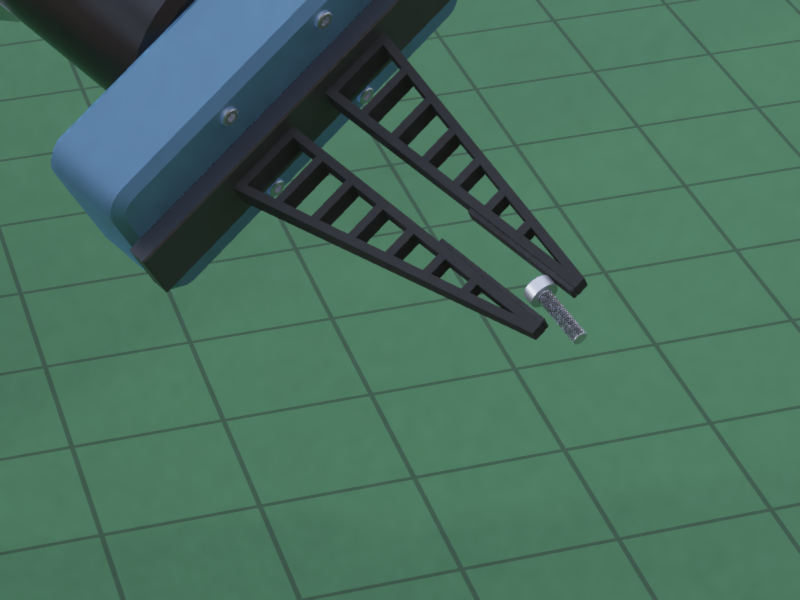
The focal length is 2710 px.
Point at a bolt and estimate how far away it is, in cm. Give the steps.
Position in the image: (546, 297)
Edge pixels: (532, 281), (583, 340)
Size in pixels = sqrt((583 - 532)^2 + (340 - 281)^2) = 78 px
Physical size: about 1.9 cm
Depth = focal length * physical size / size in pixels = 2710 * 1.9 / 78 = 66.0 cm
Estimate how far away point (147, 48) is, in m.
0.684
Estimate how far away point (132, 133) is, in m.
0.669
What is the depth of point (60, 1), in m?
0.700
